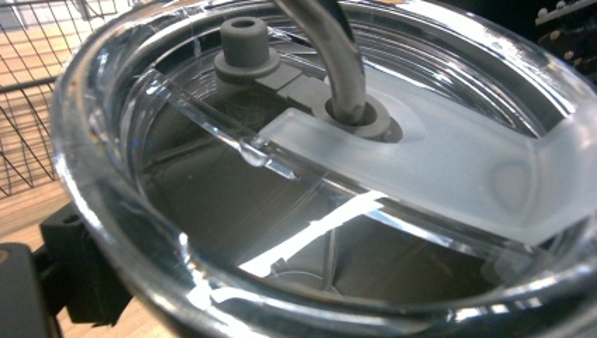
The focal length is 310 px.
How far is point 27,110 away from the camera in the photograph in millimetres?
278

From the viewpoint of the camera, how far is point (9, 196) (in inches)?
8.55

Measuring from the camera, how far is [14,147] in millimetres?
248

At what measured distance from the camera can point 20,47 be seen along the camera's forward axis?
348 millimetres

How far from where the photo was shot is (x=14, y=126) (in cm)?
26.2
